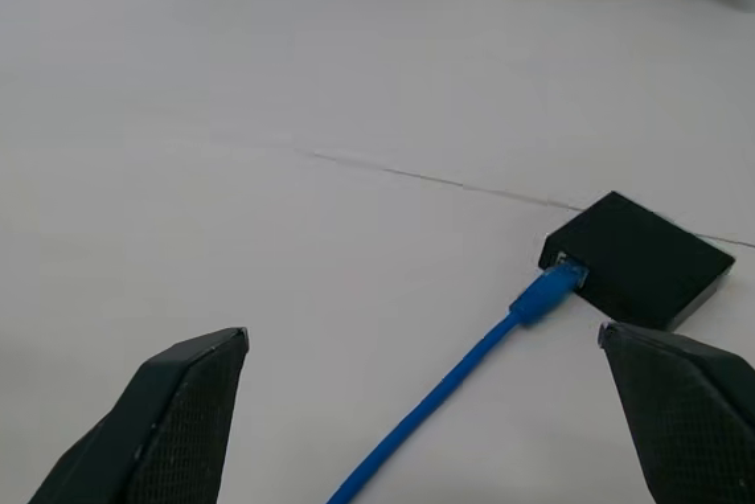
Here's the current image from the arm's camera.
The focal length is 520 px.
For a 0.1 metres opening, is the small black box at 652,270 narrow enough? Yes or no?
Yes.
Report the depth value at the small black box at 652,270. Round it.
19 centimetres.
